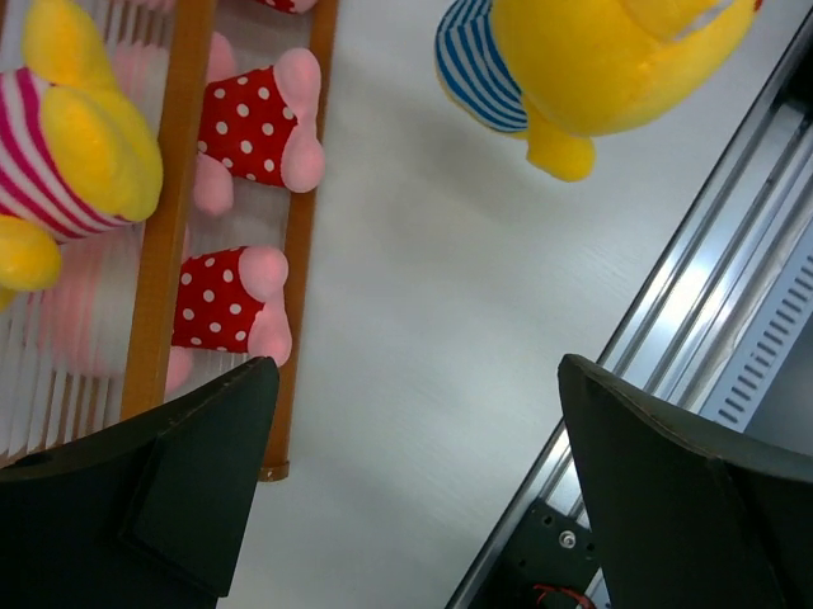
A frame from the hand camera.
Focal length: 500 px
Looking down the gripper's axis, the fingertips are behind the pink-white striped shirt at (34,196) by 9.4 cm.
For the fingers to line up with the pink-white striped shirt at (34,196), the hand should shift 16.9 cm left.
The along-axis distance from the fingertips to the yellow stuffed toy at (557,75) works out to 11.0 cm.
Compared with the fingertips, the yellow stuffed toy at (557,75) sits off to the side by 5.4 cm right.
